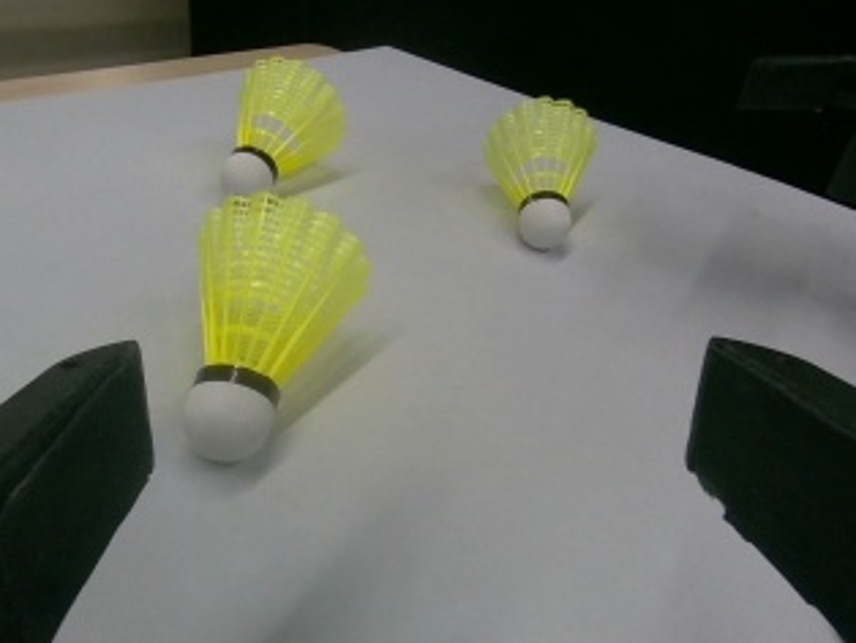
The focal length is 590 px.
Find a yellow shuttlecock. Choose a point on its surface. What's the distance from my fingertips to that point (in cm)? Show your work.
Where the fingertips would meet: at (411, 366), depth ≈ 11.4 cm
Yellow shuttlecock: at (541, 134), depth ≈ 32.4 cm
Ahead = object depth − fingertip depth = 32.4 − 11.4 = 21.0 cm
Right of the fingertips ≈ 9.0 cm
Down from the fingertips ≈ -11.3 cm
Distance = √(ahead² + right² + down²) = √(21.0² + 9.0² + (-11.3)²) = 25.5 cm
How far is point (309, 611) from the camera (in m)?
0.151
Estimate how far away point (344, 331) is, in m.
0.242
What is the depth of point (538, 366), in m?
0.242
